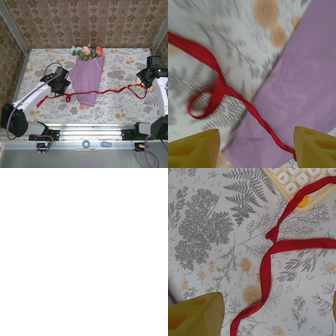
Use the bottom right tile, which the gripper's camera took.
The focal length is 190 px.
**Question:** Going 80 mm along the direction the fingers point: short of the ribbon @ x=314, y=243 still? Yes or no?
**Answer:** Yes.

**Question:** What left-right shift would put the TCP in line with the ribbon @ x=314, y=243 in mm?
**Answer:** 55 to the right

